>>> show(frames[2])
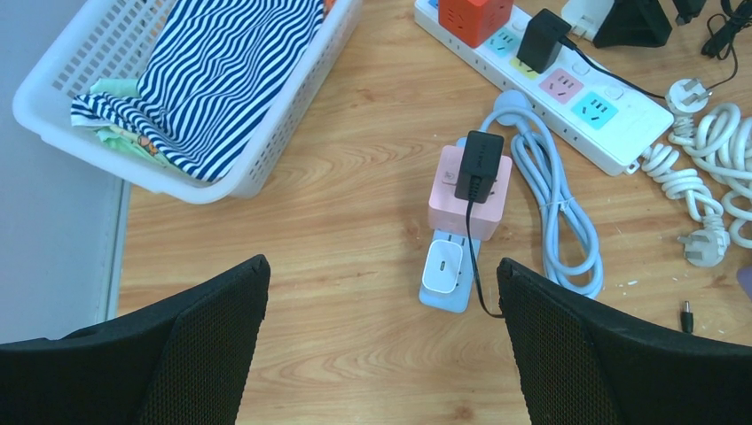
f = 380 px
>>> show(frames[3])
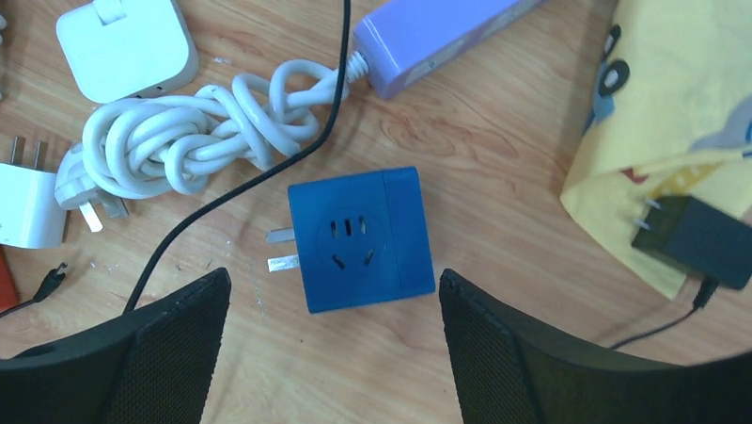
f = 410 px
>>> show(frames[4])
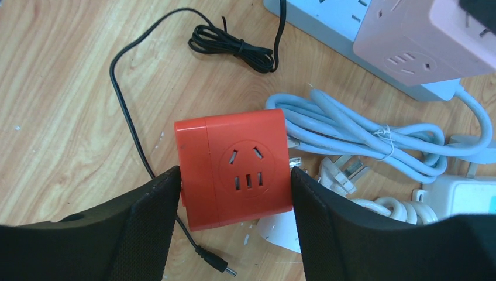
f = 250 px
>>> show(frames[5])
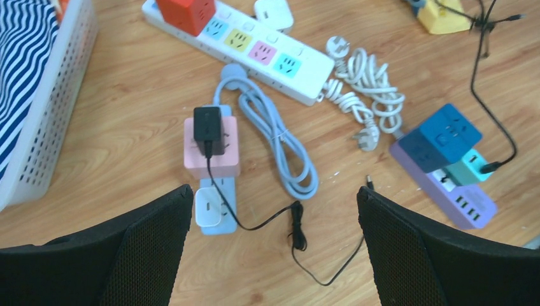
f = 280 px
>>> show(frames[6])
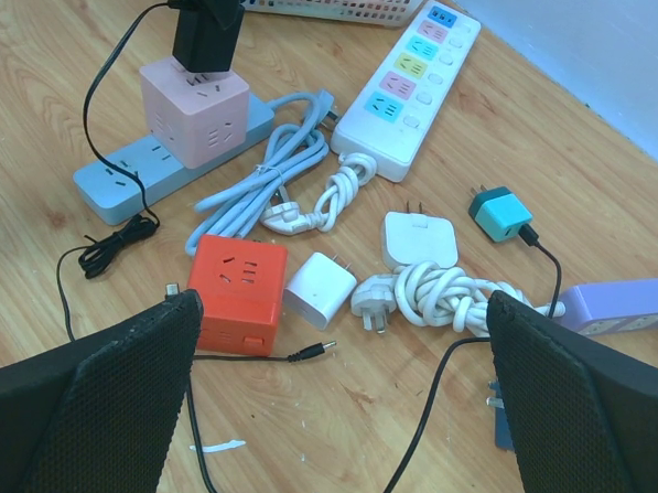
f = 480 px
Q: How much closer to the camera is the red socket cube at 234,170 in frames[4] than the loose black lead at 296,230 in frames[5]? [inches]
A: 9.2 in
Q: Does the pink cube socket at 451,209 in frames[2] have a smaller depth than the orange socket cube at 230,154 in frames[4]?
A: No
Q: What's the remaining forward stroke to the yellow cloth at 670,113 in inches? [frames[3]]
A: 3.4 in
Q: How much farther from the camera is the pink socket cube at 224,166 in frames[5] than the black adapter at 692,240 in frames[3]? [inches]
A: 3.5 in
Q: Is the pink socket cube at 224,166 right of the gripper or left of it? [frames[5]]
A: Left
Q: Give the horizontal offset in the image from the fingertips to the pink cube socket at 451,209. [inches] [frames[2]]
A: Right 2.1 in
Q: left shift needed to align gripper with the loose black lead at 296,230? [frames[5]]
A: No
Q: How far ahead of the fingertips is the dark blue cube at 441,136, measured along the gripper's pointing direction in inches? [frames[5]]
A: 5.9 in
